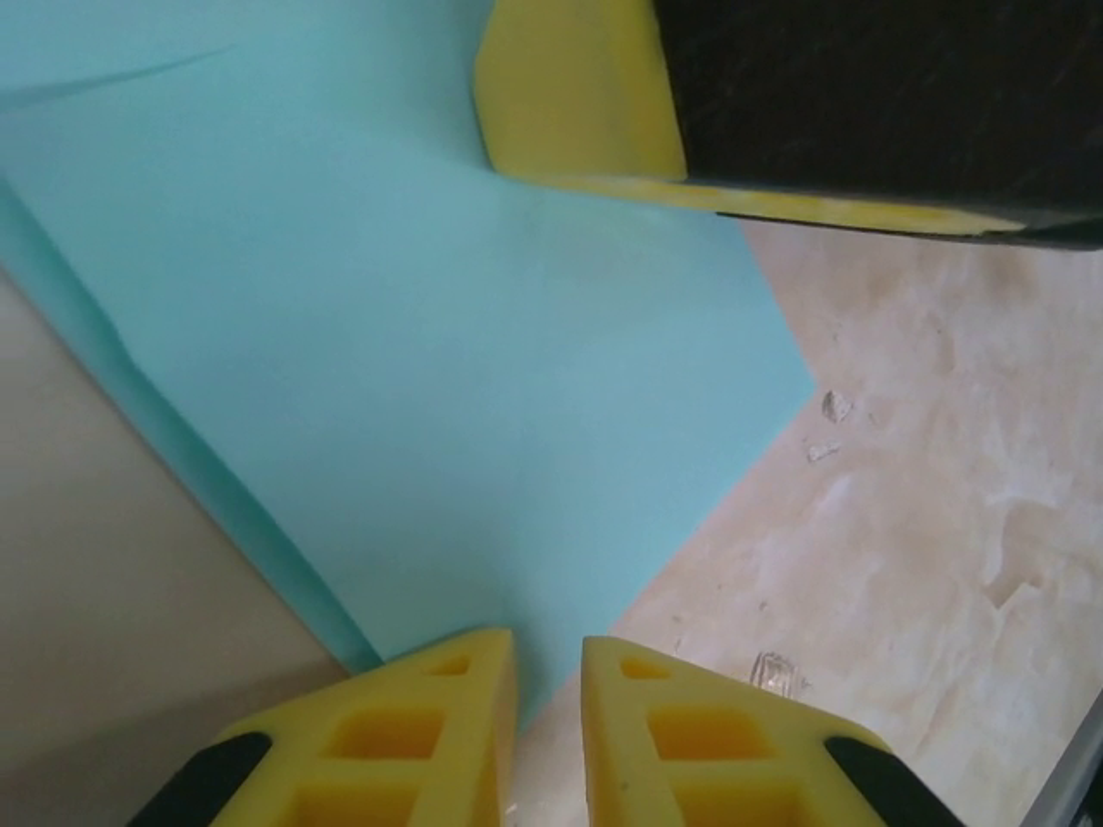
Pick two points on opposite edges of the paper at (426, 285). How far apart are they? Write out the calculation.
True size ≈ 9.3 cm
Endpoints: (227, 50), (662, 564)
Size in pixels = √((662 − 227)² + (564 − 50)²) = 673 px
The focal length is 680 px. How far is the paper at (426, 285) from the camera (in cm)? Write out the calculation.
Depth = focal length × true size / size in pixels = 680 × 9.3 / 673 = 9.4 cm
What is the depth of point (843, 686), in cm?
14.3
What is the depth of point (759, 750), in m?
0.07
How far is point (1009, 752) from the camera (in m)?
0.19
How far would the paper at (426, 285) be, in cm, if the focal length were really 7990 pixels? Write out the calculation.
Depth = focal length × true size / size in pixels = 7990 × 9.3 / 673 = 110.4 cm
